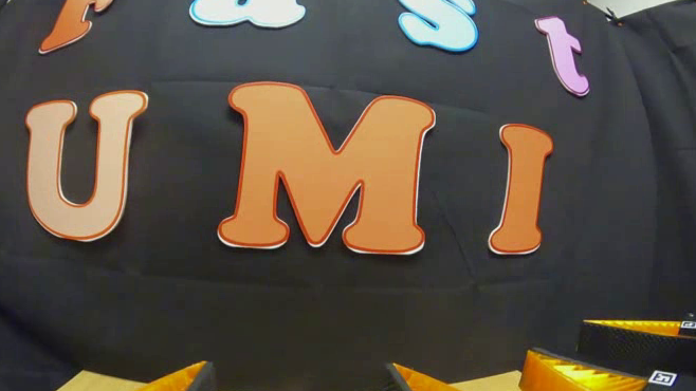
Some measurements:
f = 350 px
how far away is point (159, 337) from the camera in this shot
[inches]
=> 21.7 inches
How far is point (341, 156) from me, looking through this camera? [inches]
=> 24.4 inches
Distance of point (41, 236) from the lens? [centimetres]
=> 47.0 centimetres
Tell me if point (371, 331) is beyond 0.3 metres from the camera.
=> yep
